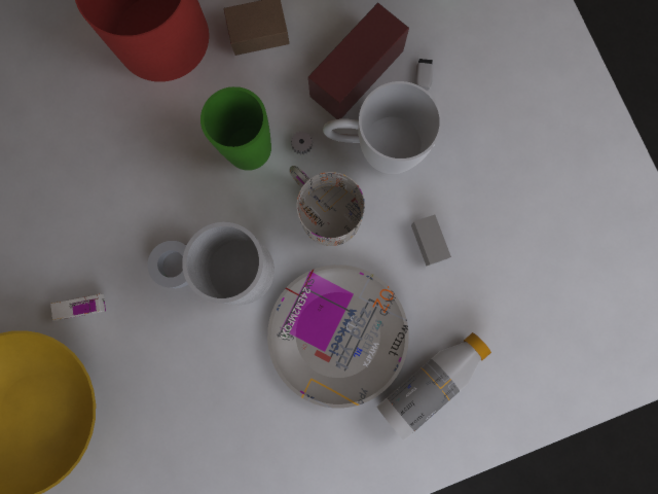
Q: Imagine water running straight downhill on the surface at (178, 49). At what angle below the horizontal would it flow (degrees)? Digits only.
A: 90
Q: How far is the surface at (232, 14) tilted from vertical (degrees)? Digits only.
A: 90
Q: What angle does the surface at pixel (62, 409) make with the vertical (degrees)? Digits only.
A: 90
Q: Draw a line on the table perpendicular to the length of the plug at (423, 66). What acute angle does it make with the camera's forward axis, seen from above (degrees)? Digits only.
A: 83
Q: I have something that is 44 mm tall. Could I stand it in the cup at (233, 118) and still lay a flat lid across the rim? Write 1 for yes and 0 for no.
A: 1
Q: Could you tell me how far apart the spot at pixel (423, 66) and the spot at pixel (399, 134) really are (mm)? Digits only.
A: 90
